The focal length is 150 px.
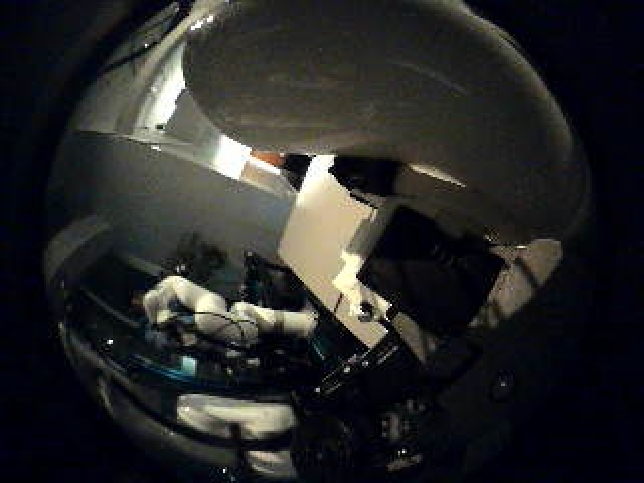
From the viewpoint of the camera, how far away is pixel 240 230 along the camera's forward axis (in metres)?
2.034

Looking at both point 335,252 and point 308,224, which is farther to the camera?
point 308,224

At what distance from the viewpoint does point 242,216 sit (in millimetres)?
1960

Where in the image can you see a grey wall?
(162, 202)

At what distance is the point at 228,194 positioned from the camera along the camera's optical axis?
1.758 metres

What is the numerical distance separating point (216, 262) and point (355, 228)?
2.357 meters

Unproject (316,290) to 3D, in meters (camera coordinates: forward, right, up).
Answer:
(0.584, -0.011, -0.207)

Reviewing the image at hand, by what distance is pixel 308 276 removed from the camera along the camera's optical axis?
67.3 centimetres

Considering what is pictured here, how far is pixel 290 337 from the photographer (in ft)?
1.956

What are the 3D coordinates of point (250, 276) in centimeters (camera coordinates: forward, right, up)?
(121.2, -59.2, -32.7)

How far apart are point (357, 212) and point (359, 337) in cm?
40.9

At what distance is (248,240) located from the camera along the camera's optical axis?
2145 mm

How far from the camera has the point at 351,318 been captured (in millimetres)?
396

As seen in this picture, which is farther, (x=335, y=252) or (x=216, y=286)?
(x=216, y=286)

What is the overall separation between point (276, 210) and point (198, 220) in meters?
1.128

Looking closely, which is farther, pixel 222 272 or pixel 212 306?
pixel 222 272

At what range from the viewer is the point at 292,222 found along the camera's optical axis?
118.4 cm

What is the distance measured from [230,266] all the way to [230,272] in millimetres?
119
